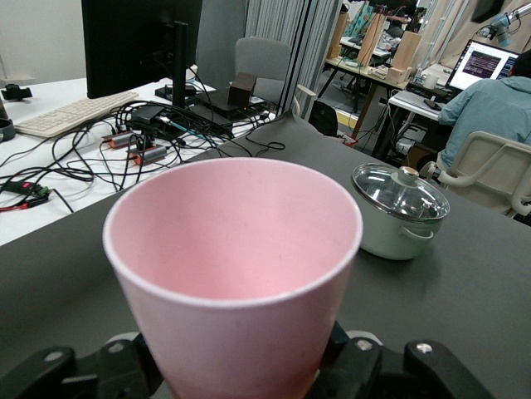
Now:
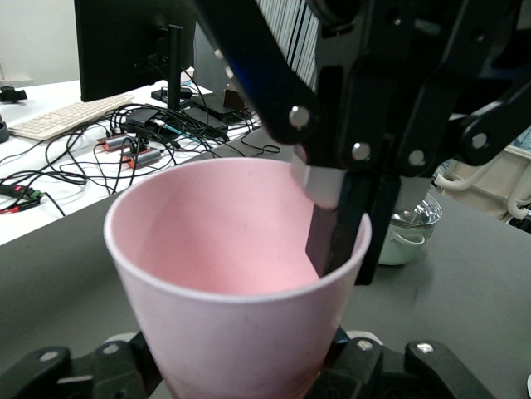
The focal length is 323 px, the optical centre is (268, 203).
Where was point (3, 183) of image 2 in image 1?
[11, 180]
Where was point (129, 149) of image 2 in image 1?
[135, 146]
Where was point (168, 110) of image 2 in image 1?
[174, 107]
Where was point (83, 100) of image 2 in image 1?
[89, 97]
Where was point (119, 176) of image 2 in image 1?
[126, 173]
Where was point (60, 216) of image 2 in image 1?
[69, 212]
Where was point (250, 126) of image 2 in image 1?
[254, 123]
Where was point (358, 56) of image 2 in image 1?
moved
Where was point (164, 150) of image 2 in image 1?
[170, 146]
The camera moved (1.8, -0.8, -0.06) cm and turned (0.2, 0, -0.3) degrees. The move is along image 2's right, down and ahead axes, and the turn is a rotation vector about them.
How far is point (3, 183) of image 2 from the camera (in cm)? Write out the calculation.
Same point in image 1: (11, 180)
Lens distortion: small
With the camera's turn undone = (11, 180) rotated by (-0.2, 0, 0.3) degrees = (11, 180)
Disparity in x = 11 − 3 = 8 px, too small to triangulate
Estimated depth ≈ 72.6 cm
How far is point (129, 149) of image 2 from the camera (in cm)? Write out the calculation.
Same point in image 1: (135, 146)
Lens distortion: small
With the camera's turn undone = (135, 146) rotated by (-0.2, 0, 0.3) degrees = (135, 146)
Disparity in x = 135 − 129 = 6 px, too small to triangulate
Estimated depth ≈ 92.4 cm
